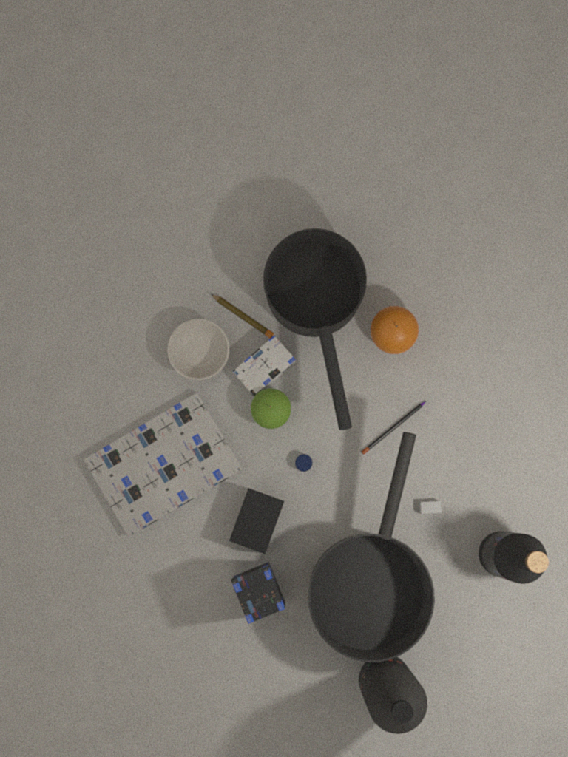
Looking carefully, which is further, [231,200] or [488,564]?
[231,200]

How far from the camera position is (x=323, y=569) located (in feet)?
6.601

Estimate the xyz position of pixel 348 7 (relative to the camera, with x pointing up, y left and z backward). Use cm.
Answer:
(65.3, -11.4, -211.9)

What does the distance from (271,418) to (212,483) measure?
0.151 meters

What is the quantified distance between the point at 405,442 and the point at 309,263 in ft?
1.226

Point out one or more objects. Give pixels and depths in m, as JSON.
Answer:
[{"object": "cylinder", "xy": [303, 463], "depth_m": 2.014}, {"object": "box", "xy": [257, 520], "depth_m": 1.975}]

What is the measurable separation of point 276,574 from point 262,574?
12.5 centimetres

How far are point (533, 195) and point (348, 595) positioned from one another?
75.5 centimetres

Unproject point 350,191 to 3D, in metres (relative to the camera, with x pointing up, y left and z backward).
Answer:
(0.323, -0.116, -2.084)

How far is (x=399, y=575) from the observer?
2.011 metres

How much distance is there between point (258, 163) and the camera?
2.090m

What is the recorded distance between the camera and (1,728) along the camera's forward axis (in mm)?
1991

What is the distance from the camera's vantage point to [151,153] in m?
2.092

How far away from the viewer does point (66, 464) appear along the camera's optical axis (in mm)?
2036

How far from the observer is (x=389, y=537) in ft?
6.257

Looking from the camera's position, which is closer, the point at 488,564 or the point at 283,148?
the point at 488,564

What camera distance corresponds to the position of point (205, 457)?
6.633 feet
